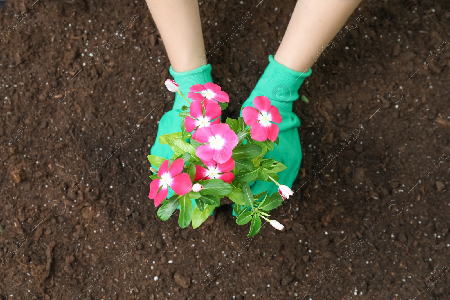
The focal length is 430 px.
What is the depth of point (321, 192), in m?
0.716
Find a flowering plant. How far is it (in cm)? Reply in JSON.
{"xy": [219, 160], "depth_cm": 44.3}
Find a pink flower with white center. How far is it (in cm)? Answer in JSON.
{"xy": [170, 181], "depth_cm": 45.0}
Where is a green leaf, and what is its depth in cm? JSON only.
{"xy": [180, 146], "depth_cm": 50.8}
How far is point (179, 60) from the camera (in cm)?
64.2
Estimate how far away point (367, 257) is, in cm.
70.5
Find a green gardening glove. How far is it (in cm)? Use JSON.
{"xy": [288, 133], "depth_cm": 66.5}
